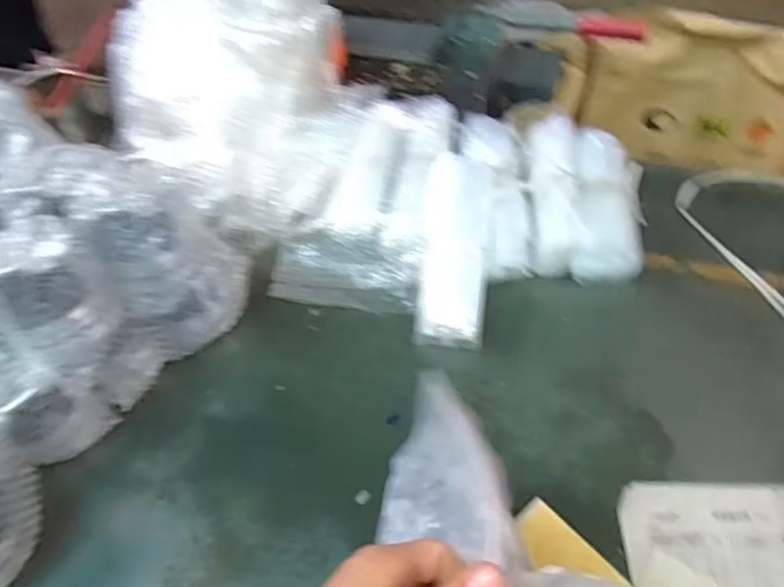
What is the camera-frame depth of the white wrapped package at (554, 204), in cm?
79.9
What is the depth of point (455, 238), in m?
0.715
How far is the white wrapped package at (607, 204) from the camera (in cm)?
78.6
